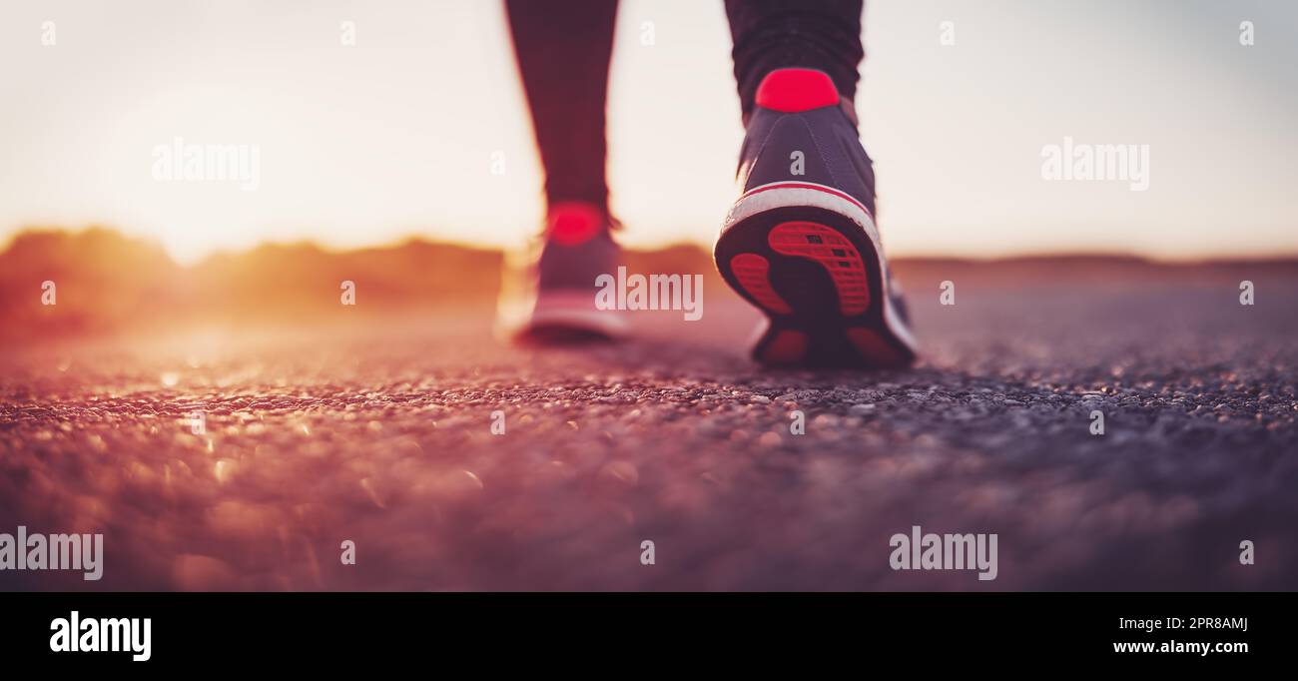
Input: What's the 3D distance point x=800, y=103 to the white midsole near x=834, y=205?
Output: 3.0 inches
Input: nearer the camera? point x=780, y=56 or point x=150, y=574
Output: point x=150, y=574
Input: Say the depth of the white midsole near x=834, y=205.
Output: 17.6 inches
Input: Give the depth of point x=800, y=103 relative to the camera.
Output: 19.0 inches
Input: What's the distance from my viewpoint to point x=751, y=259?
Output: 18.6 inches
